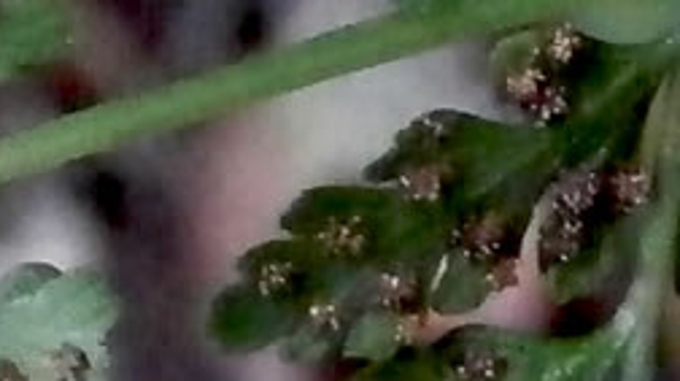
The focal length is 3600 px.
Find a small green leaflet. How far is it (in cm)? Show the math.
Position in the image: (435, 209)
Endpoints: (230, 344), (657, 52)
Size in pixels = √((657 − 230)² + (344 − 52)²) = 517 px
True size ≈ 1.4 cm
Distance = focal length × true size / size in pixels = 3600 × 1.4 / 517 = 9.7 cm
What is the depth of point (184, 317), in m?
0.107
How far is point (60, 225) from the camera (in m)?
0.106
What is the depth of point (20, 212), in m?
0.106
